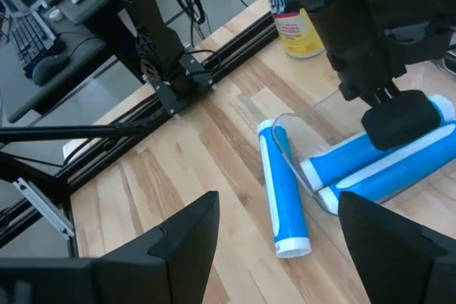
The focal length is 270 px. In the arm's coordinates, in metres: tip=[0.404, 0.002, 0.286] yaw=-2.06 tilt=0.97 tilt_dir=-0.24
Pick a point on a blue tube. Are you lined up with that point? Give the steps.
Blue tube: pixel (393, 172)
Going straight down, the gripper lands at: (342, 285)
Gap right in the image ≈ 0.088 m
Gap up in the image ≈ 0.122 m
Image right, in the arm's axes = (cos(yaw), sin(yaw)) = (cos(-2.06), sin(-2.06)) = (-0.470, -0.883)
Image up, in the arm's axes = (-sin(yaw), cos(yaw)) = (0.883, -0.470)
Move = gap right × image right + gap up × image up = 0.088 × (-0.470, -0.883) + 0.122 × (0.883, -0.470) = (0.066, -0.135) m
Target = tip + move = (0.404, 0.002) + (0.066, -0.135) = (0.470, -0.133) m
Distance to move = √(0.066² + (-0.135)²) = 0.150 m
Lined up (within 0.02 m)? 0.150 ≥ 0.02, so no
